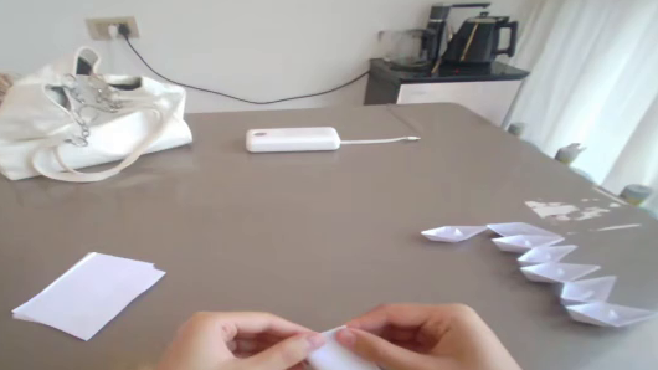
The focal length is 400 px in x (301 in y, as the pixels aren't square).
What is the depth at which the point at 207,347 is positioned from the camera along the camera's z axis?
201 millimetres

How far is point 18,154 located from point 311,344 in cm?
53.6

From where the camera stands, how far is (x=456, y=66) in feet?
4.659

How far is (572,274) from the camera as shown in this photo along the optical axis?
383mm

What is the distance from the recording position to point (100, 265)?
351mm

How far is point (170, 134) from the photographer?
618mm

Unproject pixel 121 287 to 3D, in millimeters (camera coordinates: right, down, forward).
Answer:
(-189, 124, 323)

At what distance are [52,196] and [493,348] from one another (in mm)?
586

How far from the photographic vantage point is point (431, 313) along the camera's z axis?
237 millimetres

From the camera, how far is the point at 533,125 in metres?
1.600

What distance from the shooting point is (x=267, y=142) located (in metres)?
0.640

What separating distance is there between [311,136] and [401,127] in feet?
0.617

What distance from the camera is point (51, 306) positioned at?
0.963 feet

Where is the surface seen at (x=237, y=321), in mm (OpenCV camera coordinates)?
(-55, 109, 220)

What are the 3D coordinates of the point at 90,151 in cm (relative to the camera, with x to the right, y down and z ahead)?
(-35.1, -6.8, 54.6)
